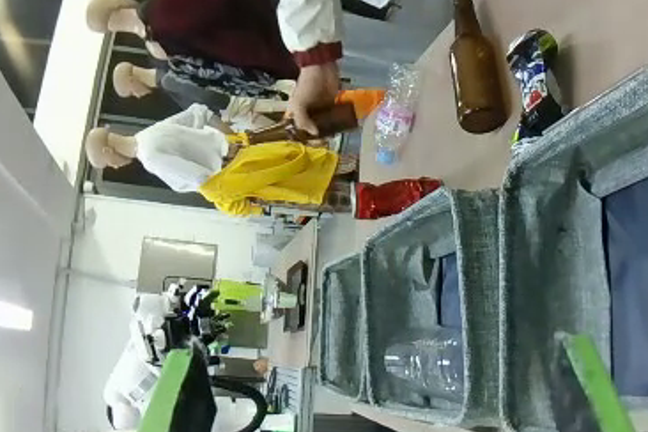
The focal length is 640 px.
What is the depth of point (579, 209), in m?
0.51
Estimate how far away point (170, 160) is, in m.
2.63
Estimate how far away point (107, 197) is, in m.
5.45
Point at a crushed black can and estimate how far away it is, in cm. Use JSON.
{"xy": [533, 52], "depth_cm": 58.0}
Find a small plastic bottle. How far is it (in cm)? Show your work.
Position in the image: (395, 112)
Opposite edges: (381, 161), (412, 67)
Apparent size = √((412 − 381)² + (161 − 67)²) = 99 px
Actual size ≈ 16.9 cm
Distance = focal length × actual size / apparent size = 640 × 16.9 / 99 = 109.3 cm
